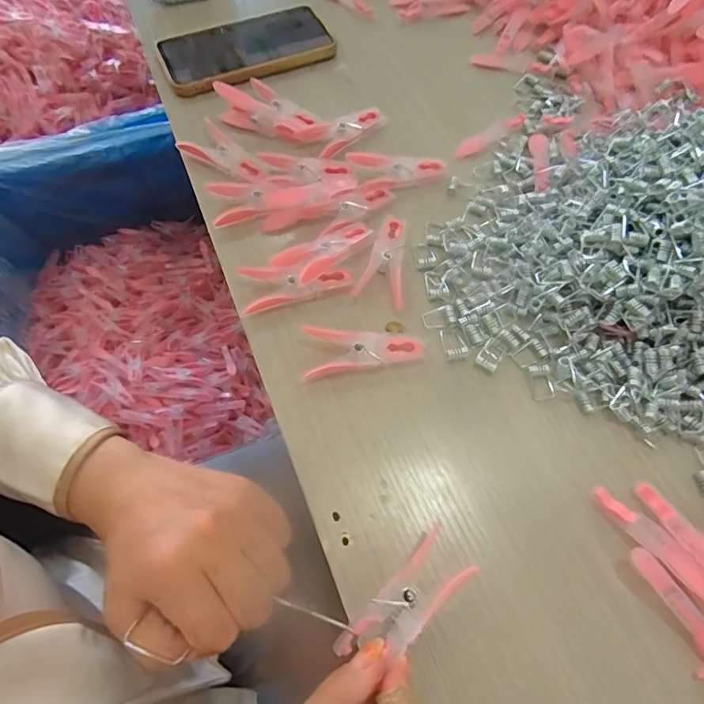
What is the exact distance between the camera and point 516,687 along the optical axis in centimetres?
24.1

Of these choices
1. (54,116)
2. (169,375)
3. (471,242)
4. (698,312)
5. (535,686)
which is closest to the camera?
(535,686)

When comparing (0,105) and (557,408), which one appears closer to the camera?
(557,408)

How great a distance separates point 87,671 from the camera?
0.735ft

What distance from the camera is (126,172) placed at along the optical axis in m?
0.917

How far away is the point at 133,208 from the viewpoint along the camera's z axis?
0.984 m

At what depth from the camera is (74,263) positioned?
0.947 metres

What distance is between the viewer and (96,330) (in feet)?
2.747

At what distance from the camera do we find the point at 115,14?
1.015m

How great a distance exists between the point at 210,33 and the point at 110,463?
403 mm

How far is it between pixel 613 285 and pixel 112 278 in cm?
87.3

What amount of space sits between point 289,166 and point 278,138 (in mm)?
53

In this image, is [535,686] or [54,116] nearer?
[535,686]

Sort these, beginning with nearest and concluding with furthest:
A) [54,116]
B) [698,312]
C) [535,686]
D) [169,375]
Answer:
[535,686] < [698,312] < [169,375] < [54,116]

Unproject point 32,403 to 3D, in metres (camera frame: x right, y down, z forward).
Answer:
(-0.197, 0.032, 0.299)

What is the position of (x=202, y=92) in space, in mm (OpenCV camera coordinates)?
(-132, -228, 426)

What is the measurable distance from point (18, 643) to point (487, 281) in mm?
322

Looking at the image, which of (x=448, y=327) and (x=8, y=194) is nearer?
(x=448, y=327)

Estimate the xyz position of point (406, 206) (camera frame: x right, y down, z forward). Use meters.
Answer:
(0.043, -0.114, 0.378)

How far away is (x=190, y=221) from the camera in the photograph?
3.435 feet

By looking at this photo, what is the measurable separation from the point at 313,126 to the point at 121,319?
61.9 cm

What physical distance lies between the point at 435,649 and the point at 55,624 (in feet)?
0.604

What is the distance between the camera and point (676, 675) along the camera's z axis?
0.806 ft
